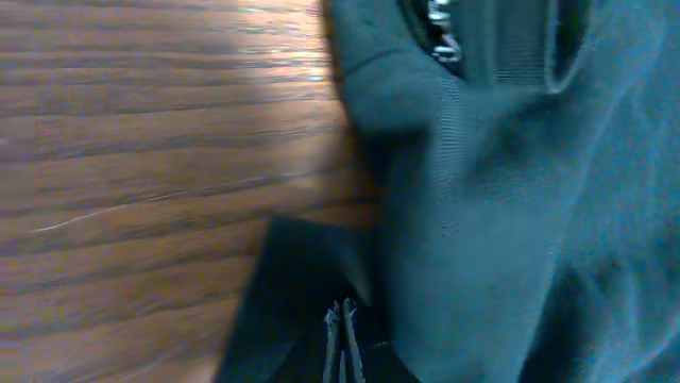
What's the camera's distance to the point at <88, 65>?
Approx. 8.4 cm
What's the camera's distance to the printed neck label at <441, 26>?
Approx. 10.7 cm
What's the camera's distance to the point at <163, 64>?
Approx. 9.1 cm
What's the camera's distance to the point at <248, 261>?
Approx. 9.8 cm
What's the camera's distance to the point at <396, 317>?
Approx. 11.3 cm
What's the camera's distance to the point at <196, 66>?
Approx. 9.4 cm
